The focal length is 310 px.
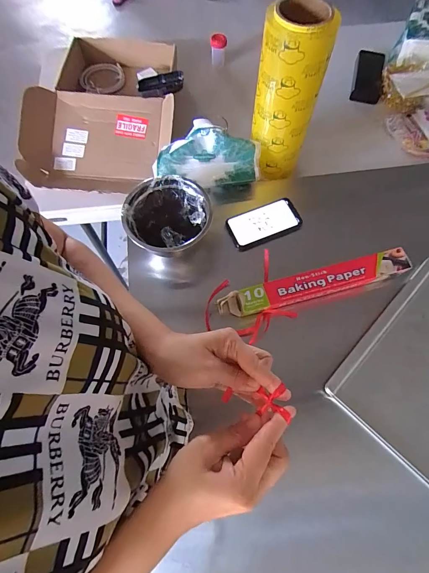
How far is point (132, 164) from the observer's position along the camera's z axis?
751 millimetres

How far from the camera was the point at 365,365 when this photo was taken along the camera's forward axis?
0.537 metres

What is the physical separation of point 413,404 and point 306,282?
276mm

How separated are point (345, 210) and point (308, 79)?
332 mm

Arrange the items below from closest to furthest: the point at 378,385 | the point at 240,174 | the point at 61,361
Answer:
the point at 61,361 < the point at 378,385 < the point at 240,174

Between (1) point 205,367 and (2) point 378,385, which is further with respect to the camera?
(2) point 378,385

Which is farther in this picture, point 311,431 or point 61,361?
point 311,431

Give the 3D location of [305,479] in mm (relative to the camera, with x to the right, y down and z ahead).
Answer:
(137, 290, 465)

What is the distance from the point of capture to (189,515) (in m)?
0.241

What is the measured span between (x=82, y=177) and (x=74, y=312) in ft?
2.006

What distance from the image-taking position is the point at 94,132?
0.756 m

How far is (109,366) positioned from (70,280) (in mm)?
74

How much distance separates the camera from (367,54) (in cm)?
85.9

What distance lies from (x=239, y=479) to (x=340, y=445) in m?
0.335

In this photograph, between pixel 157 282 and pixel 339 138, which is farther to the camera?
pixel 339 138

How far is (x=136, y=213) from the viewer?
0.583 metres

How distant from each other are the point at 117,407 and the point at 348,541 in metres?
0.413

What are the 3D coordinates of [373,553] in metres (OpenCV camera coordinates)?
(0.225, 0.377, 0.438)

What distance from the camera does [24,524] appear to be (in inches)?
6.78

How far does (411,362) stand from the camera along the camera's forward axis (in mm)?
545

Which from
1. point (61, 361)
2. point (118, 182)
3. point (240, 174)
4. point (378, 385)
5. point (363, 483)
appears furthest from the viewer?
point (118, 182)

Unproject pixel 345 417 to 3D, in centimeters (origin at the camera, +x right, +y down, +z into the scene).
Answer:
(21.3, 21.2, 50.3)

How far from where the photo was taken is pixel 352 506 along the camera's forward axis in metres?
0.459
